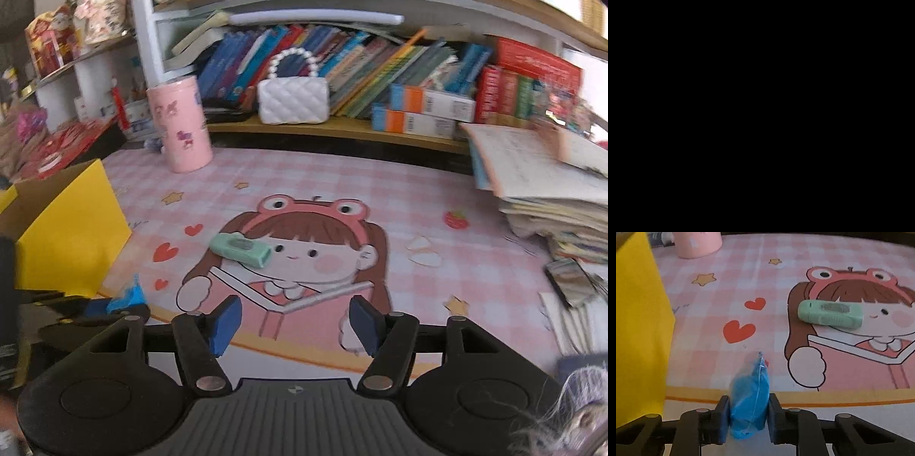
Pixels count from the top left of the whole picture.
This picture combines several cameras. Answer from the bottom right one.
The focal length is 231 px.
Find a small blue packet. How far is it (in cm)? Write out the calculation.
Location: (750, 403)
Edge pixels: (728, 395), (769, 395)
Size in the image = 769 - 728 = 41 px
Actual size: about 2.2 cm
Depth = focal length * actual size / size in the image = 231 * 2.2 / 41 = 12.4 cm
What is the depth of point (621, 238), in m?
0.18
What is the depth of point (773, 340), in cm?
22.8
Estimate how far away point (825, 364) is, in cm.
20.2
